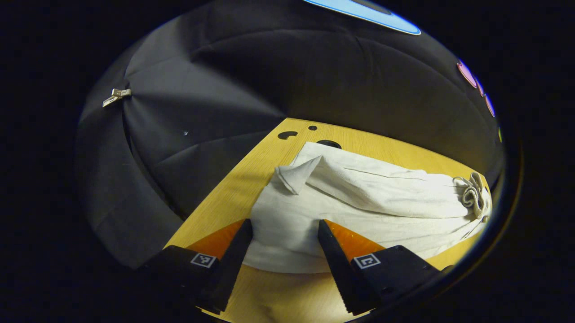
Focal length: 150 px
estimated 3D distance, the spot at pixel (292, 264) to the spot at pixel (362, 128): 40 cm
Distance (the white trousers @ (359, 202), the wooden table @ (252, 179)): 16 cm
real distance the spot at pixel (348, 75) to the spot at pixel (194, 79): 39 cm
distance the spot at pixel (369, 251) to the spot at pixel (199, 117): 48 cm
sensor-to-white trousers @ (359, 202) distance: 16 cm
deeper of the spot at pixel (238, 223) and the wooden table @ (252, 179): the wooden table @ (252, 179)
